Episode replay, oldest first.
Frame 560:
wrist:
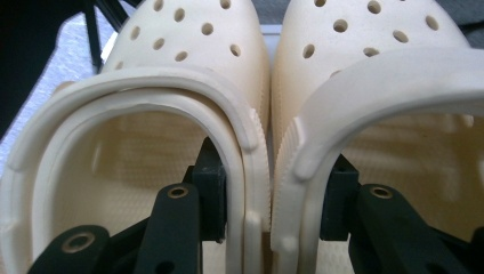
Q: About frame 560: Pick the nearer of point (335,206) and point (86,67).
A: point (335,206)
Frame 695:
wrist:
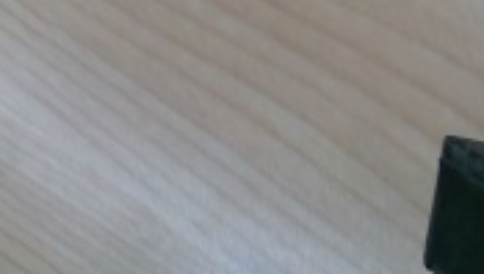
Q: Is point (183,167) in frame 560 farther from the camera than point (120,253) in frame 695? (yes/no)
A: yes
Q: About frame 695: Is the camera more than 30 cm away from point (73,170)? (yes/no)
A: no
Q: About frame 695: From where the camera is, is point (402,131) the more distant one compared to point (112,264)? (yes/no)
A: yes
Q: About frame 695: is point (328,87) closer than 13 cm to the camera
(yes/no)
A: no
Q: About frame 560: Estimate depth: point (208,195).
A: approximately 7.6 cm
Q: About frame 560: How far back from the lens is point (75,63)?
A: approximately 98.1 cm
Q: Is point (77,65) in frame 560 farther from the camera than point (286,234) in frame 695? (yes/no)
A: yes
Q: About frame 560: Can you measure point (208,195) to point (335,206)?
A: approximately 3.9 cm
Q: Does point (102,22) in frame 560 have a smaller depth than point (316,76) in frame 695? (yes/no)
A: no
